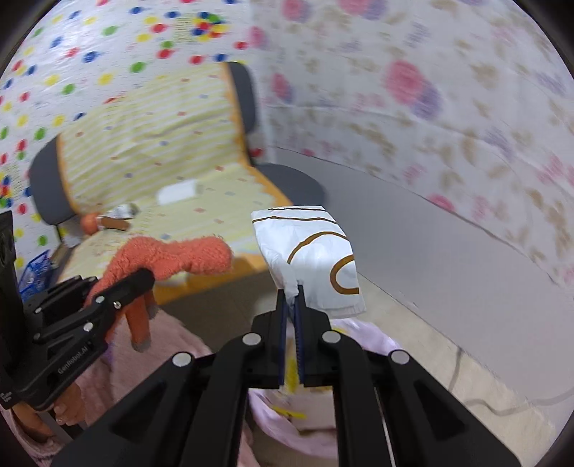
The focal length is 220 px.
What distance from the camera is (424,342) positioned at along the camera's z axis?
0.560m

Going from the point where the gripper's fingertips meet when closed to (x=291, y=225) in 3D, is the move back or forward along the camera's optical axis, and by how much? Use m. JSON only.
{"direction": "forward", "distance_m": 0.029}

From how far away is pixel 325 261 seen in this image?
138mm

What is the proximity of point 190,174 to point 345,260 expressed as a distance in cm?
58.3

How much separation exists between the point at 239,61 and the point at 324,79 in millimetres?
392

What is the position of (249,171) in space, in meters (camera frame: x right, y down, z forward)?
(-0.098, -0.185, 0.558)

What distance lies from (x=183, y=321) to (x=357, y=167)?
2.661 feet

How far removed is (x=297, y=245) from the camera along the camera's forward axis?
5.64 inches

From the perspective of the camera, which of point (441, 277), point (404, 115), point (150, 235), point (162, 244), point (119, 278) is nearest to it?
point (119, 278)

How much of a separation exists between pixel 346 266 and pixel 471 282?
0.522 m

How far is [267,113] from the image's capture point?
2.695 feet

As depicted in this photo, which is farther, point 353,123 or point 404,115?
point 353,123

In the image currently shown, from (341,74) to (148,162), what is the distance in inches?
22.83

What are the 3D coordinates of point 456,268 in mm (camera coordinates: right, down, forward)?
(438, 67, 445)

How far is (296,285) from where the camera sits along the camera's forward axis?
0.119m

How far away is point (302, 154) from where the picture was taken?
786 mm

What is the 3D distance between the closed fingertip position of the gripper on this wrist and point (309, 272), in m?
0.023

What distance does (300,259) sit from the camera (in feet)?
0.451

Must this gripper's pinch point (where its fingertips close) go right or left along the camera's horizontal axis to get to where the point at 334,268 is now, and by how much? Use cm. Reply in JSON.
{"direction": "right", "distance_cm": 2.9}

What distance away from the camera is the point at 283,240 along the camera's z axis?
0.148 meters

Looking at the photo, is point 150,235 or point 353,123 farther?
point 353,123

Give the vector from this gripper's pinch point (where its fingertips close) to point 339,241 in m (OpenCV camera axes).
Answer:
(0.035, -0.037, 0.018)

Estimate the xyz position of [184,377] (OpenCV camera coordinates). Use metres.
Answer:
(-0.032, 0.043, 0.055)

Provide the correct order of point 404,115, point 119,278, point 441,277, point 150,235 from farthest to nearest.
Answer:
point 441,277, point 404,115, point 150,235, point 119,278

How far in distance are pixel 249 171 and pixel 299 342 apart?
53.6 centimetres

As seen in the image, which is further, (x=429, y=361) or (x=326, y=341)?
(x=429, y=361)

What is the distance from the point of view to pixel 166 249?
0.500ft
